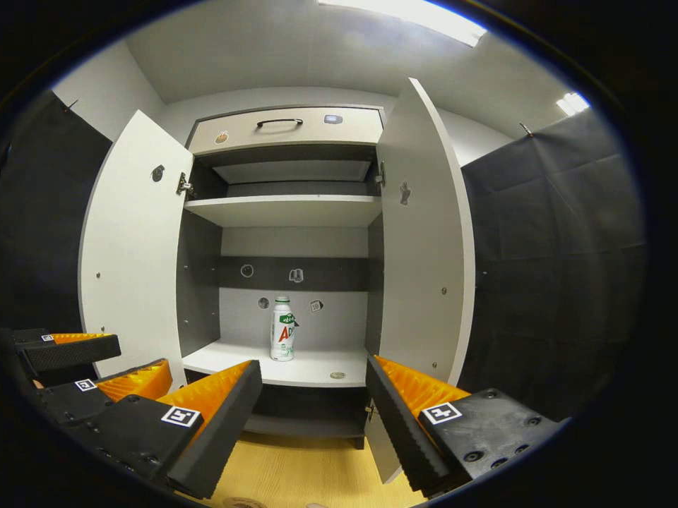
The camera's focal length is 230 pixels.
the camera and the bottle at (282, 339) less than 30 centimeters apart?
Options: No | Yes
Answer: No
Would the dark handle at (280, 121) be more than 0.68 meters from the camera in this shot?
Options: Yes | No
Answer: No
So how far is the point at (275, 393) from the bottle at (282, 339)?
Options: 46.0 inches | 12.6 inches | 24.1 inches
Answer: 12.6 inches
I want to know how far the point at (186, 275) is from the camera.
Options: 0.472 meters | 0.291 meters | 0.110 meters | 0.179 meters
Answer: 0.472 meters
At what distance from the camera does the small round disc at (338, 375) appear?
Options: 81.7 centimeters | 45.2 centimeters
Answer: 45.2 centimeters
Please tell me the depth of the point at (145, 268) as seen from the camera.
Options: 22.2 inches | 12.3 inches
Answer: 12.3 inches
